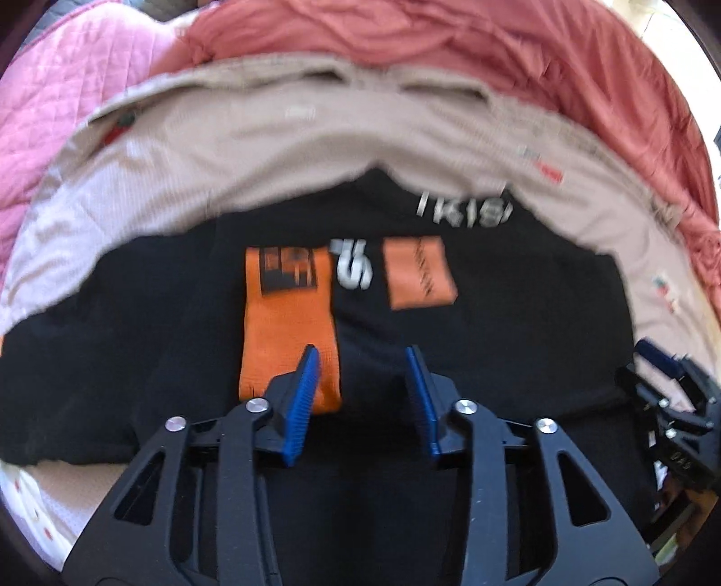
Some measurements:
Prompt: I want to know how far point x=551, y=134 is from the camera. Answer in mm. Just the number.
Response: 339

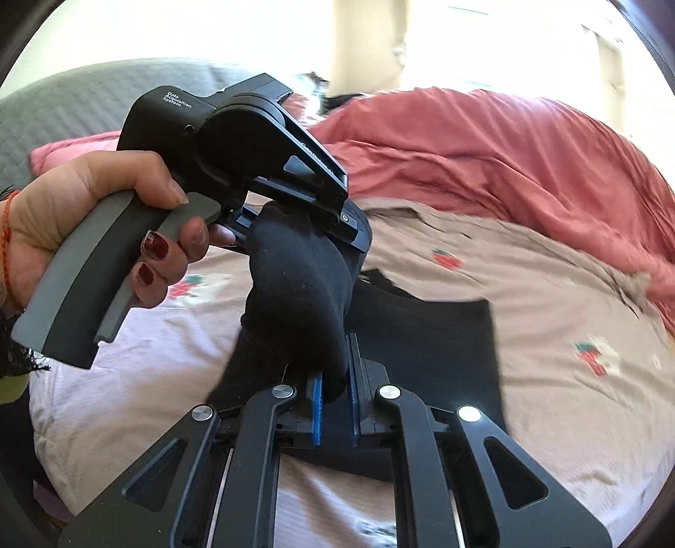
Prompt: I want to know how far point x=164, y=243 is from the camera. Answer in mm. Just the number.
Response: 93

